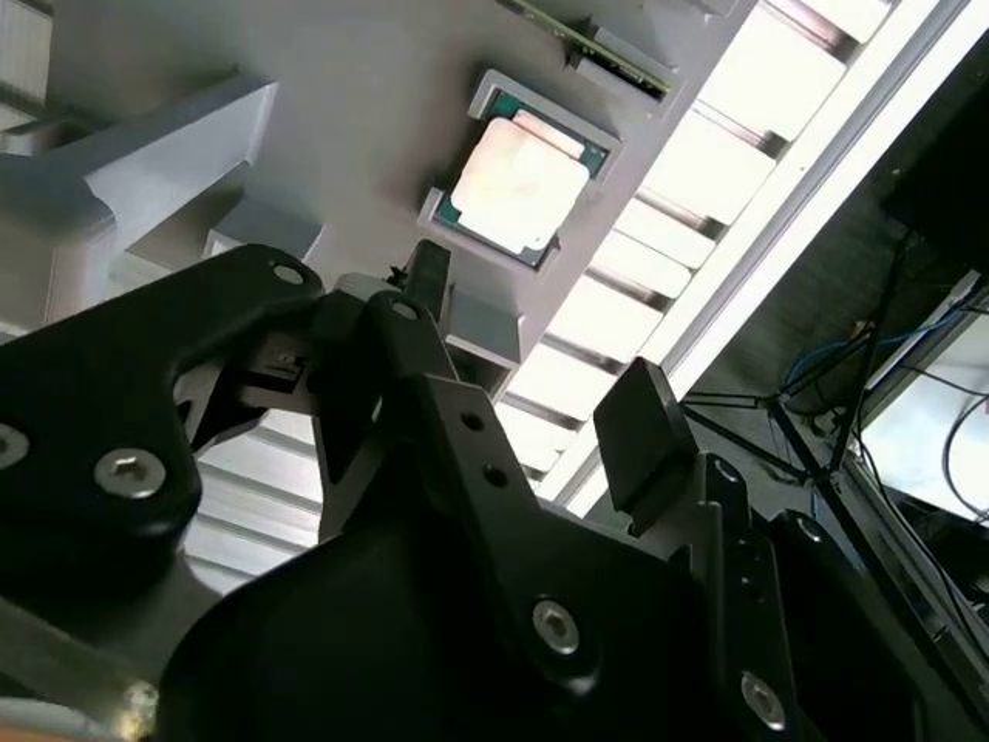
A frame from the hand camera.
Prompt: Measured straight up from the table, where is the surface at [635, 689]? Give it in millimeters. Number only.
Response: 215

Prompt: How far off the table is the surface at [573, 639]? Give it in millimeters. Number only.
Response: 213

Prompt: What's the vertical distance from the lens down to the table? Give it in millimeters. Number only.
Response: 248

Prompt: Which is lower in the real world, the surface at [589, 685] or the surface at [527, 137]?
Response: surface at [527, 137]

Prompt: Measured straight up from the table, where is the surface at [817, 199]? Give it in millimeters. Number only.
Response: 0

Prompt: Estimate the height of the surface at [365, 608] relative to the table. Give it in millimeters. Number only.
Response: 211

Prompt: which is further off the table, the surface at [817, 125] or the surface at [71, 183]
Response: surface at [71, 183]

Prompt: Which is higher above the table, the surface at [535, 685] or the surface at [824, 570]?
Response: surface at [535, 685]

